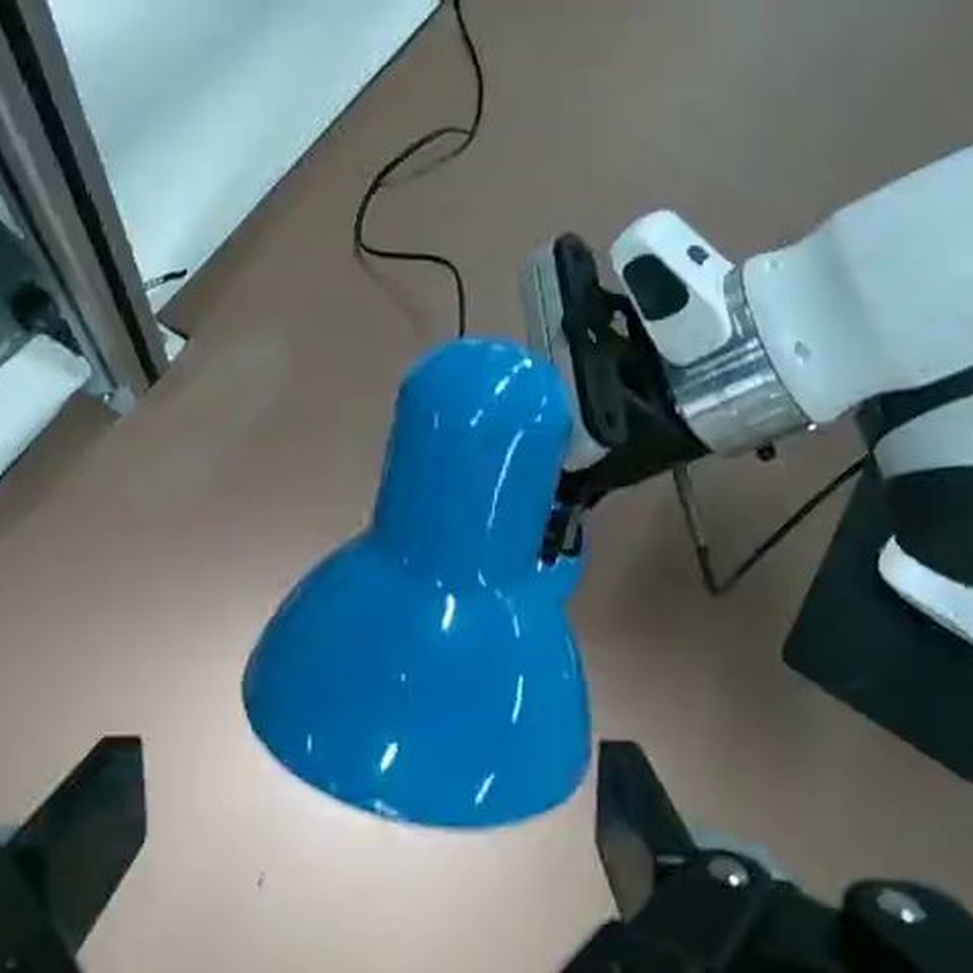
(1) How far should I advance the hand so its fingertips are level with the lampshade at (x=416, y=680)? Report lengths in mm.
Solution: Approximately 57 mm
